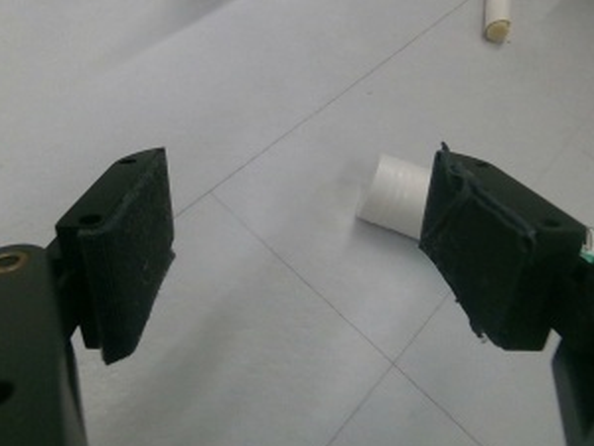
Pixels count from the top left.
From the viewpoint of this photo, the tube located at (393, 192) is 153 millimetres away.
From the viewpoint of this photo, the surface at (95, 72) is 189 millimetres away.
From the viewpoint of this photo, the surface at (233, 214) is 162 millimetres away.
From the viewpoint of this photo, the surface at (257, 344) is 140 millimetres away.
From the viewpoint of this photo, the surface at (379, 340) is 147 millimetres away.
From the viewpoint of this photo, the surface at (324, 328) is 146 millimetres away.
